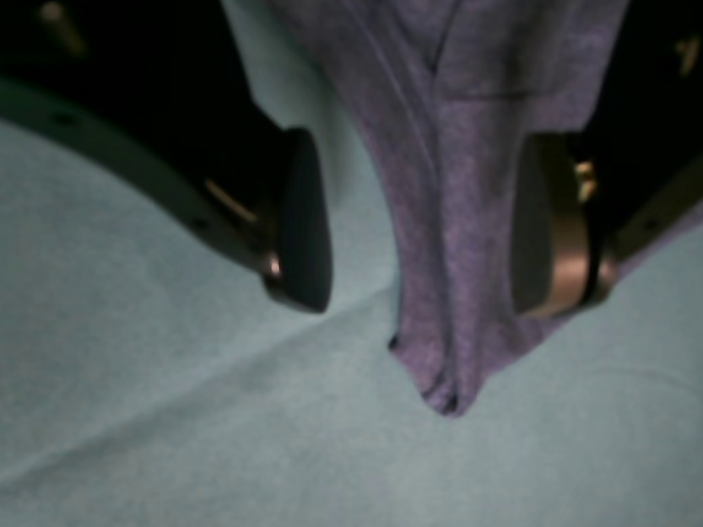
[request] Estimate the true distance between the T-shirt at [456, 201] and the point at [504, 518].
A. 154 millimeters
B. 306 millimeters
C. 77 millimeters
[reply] A
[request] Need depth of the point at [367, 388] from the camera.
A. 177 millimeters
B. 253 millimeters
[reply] A
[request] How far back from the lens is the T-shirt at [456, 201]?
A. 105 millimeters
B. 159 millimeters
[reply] B
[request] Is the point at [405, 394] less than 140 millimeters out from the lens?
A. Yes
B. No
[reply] B
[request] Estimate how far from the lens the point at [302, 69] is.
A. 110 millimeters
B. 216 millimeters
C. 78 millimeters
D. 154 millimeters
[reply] D
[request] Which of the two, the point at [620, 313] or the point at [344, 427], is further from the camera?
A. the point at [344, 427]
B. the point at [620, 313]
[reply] B
